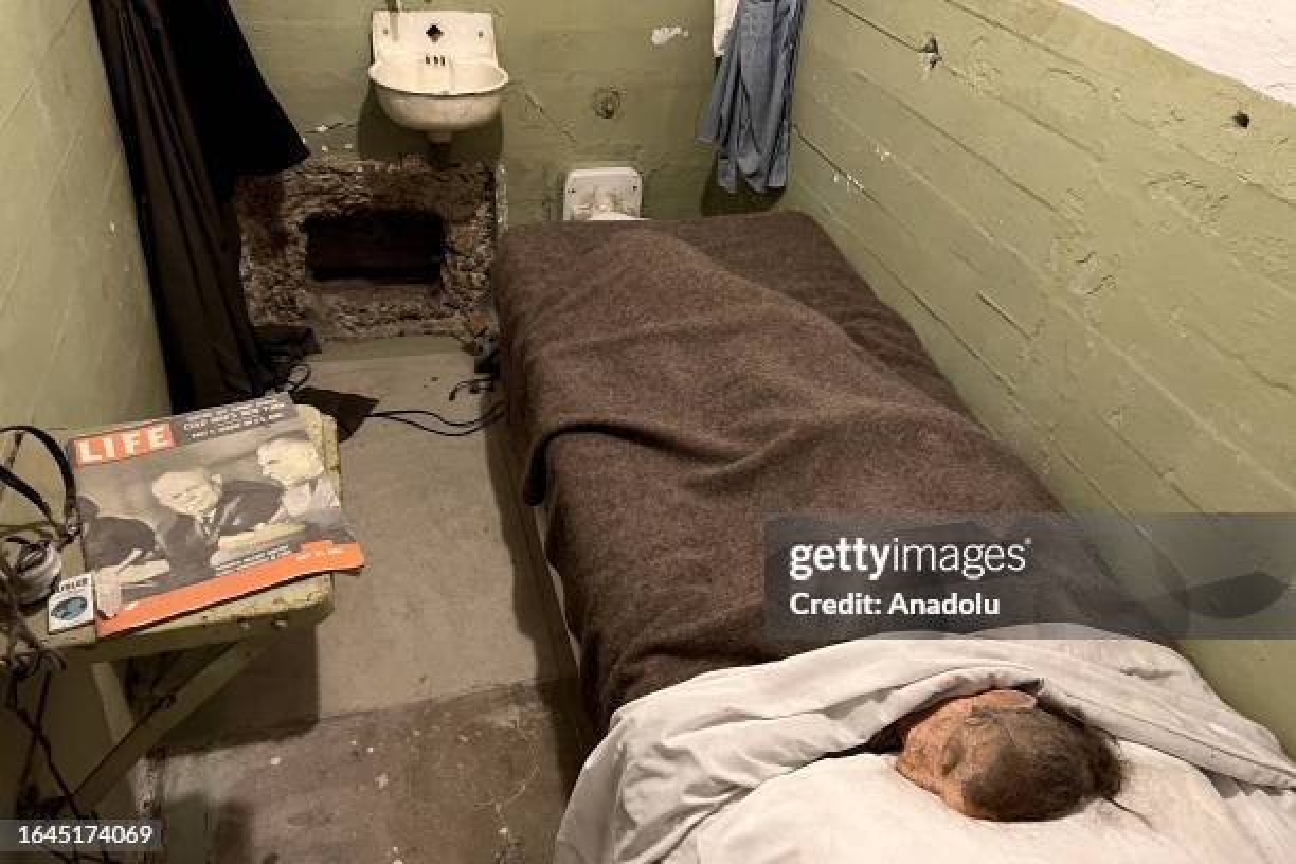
Let me check the distance from the mannequin head with hair @ x=1006, y=757 to the brown wool blanket @ x=712, y=426.
=> About 2.2 ft, straight-line.
From the camera, how far is the surface at x=901, y=494?
=> 5.4 ft.
Find the distance between the surface at x=763, y=168 and the magazine cover @ x=204, y=511.
=> Around 4.9 ft.
what is distance of the mannequin head with hair @ x=1006, y=757 to the camera
=> Approximately 4.2 ft.
Which has the larger depth value, the surface at x=763, y=168 or the magazine cover?
=> My answer is the surface at x=763, y=168.
